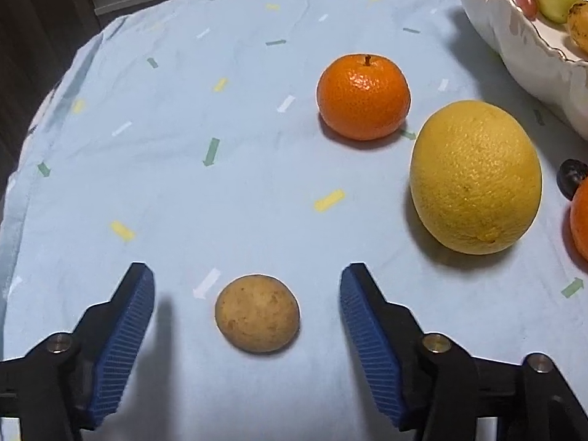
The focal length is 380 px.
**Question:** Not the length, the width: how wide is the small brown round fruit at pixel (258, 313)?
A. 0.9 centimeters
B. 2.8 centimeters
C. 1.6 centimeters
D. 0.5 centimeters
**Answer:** B. 2.8 centimeters

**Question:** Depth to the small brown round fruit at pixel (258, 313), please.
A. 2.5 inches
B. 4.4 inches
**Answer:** B. 4.4 inches

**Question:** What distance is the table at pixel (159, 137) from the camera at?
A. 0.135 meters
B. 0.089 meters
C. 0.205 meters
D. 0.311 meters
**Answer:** C. 0.205 meters

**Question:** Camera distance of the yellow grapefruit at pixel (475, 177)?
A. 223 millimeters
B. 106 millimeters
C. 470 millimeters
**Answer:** B. 106 millimeters

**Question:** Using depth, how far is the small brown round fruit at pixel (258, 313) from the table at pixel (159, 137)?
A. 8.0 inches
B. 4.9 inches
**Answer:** B. 4.9 inches

